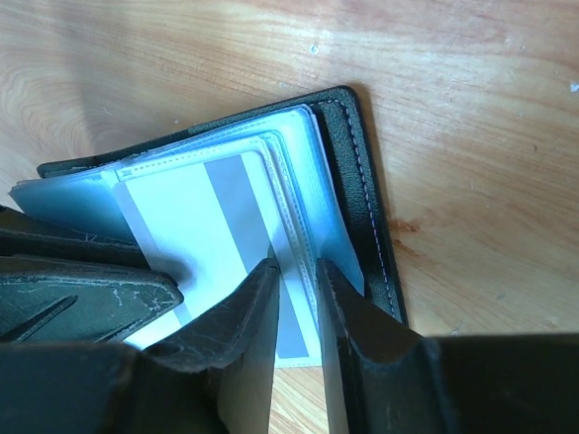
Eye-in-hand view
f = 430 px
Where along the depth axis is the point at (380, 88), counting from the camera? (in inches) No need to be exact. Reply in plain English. From the viewpoint of this photo, the point at (380, 88) is 5 in away.
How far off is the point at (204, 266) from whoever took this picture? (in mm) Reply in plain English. Measured from the camera, the point at (204, 266) is 157 mm away.
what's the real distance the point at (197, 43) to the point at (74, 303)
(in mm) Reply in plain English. Measured in 3D, the distance from the point at (197, 43) to the point at (74, 303) is 102 mm.
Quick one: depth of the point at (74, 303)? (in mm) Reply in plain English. Along the camera's viewing axis, the point at (74, 303) is 150 mm out.
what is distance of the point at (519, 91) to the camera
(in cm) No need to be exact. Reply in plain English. From the lens, the point at (519, 91) is about 10 cm away.
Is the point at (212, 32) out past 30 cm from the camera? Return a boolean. False
